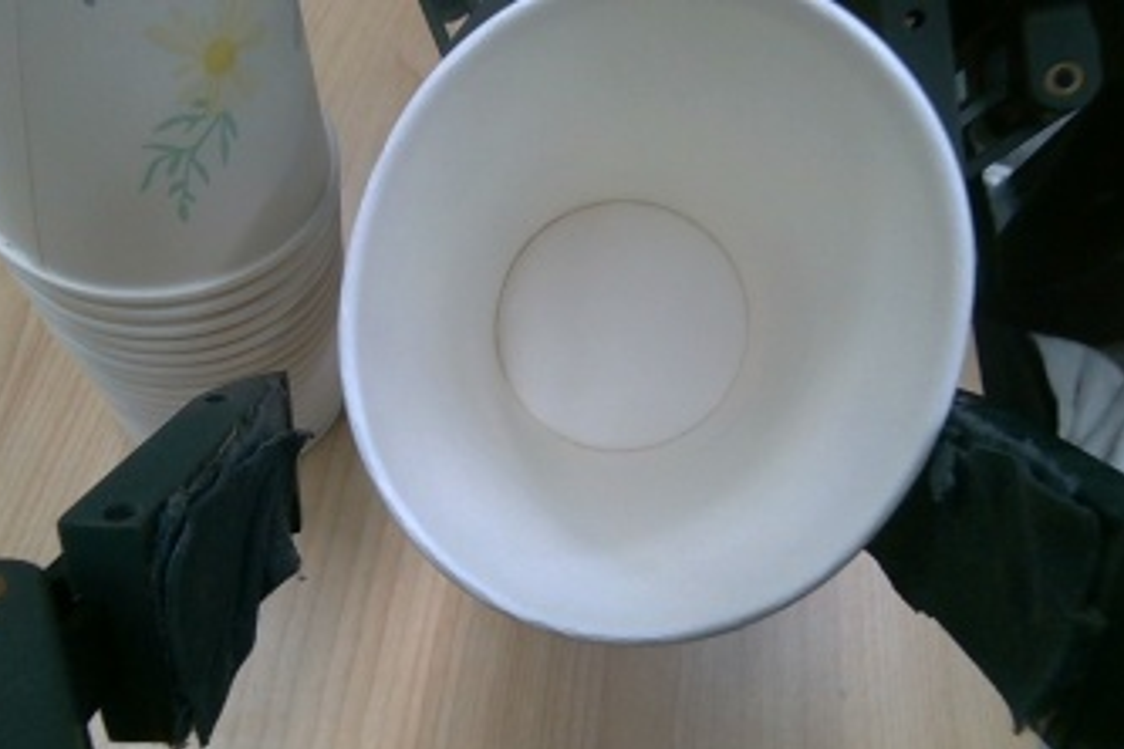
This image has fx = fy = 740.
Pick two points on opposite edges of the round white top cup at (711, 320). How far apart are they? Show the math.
Physical span ≈ 6.8 cm
Edge pixels: (342, 320), (967, 320)
Apparent span = 967 - 342 = 625 px
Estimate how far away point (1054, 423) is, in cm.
30.5
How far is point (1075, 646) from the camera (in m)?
0.069
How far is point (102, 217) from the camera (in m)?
0.123
